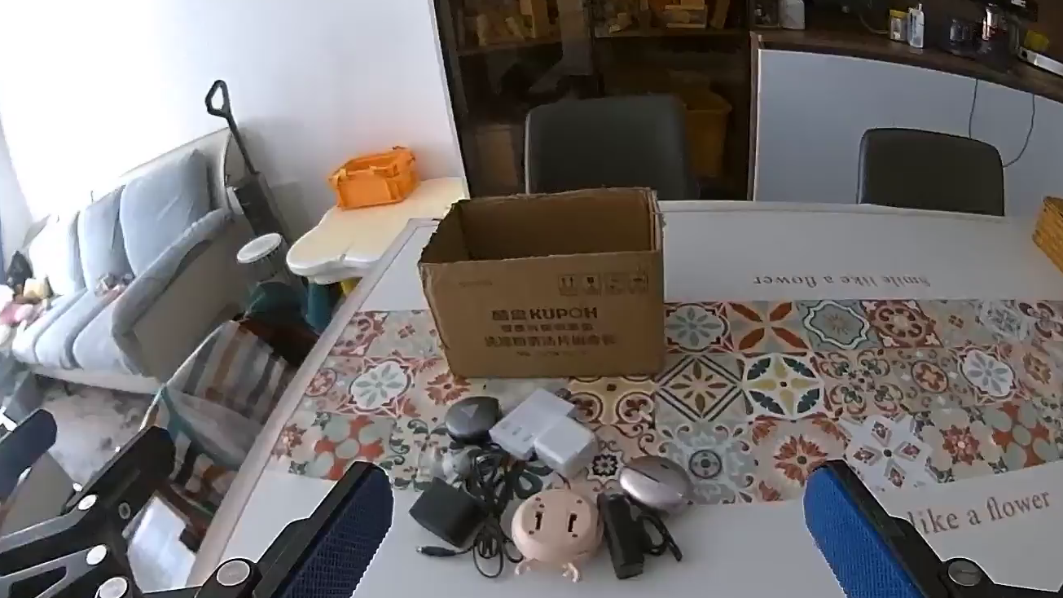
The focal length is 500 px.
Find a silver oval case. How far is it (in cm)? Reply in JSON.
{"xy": [656, 481], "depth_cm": 39.1}
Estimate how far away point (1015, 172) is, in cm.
107.5
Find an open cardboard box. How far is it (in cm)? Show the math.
Location: (546, 292)
Opposite edges: (422, 288), (663, 281)
Apparent size = sqrt((663 - 422)**2 + (288 - 281)**2) = 241 px
Real size ~ 23.1 cm
Depth = focal length * real size / apparent size = 500 * 23.1 / 241 = 47.9 cm
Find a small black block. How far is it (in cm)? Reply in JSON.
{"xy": [620, 537], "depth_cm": 35.7}
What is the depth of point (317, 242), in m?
1.471
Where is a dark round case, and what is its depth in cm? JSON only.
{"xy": [473, 419], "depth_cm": 46.6}
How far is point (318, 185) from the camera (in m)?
1.836
